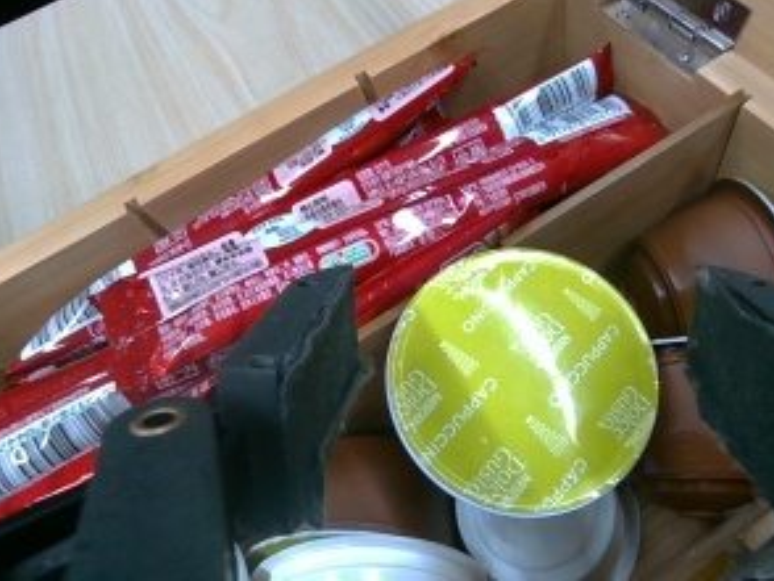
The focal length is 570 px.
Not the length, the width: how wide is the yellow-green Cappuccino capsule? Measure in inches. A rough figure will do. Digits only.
2
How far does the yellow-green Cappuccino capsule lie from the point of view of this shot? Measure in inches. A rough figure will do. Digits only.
4
